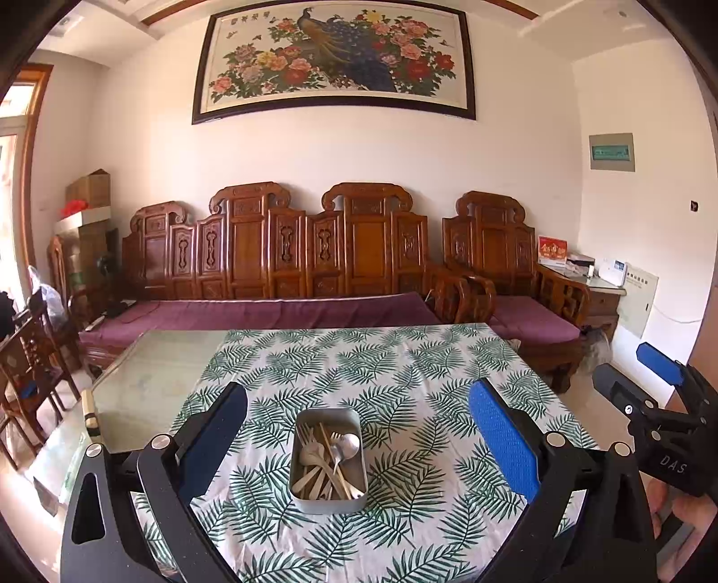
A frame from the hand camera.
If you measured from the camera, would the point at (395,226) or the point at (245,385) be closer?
the point at (245,385)

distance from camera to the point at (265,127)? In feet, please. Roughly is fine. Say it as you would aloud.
four feet

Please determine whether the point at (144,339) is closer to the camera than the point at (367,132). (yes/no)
yes

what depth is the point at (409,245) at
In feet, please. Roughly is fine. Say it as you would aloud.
five feet

